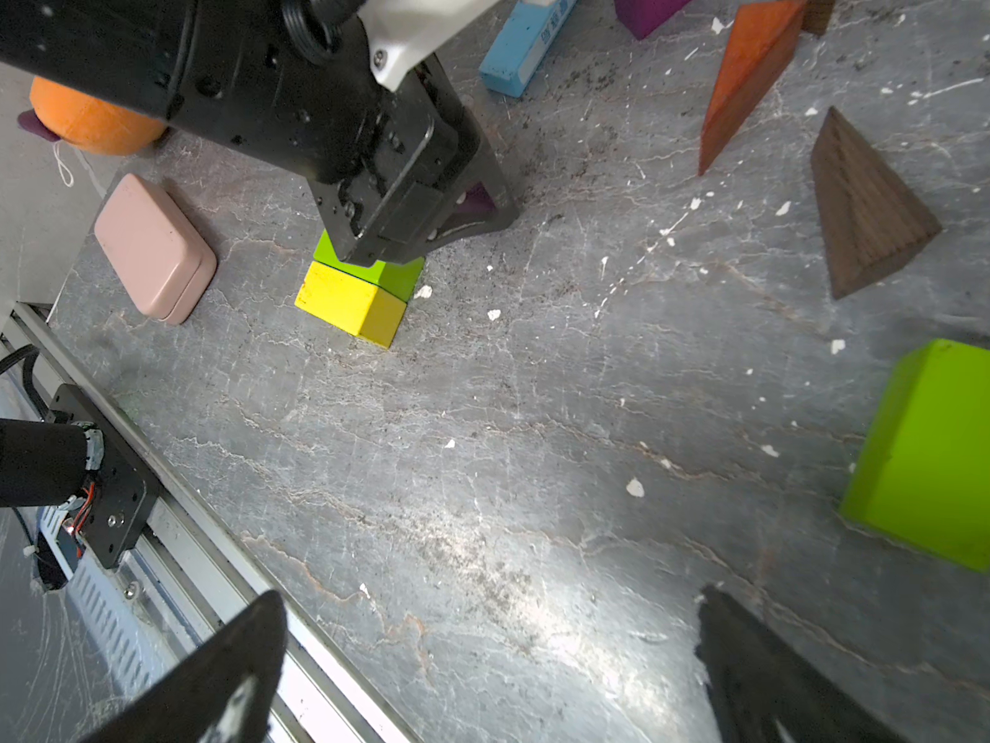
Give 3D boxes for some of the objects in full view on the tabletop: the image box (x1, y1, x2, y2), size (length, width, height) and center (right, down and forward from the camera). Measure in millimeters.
- brown wooden pyramid block: [811, 107, 942, 299]; [63, 26, 32]; [143, -59, 160] mm

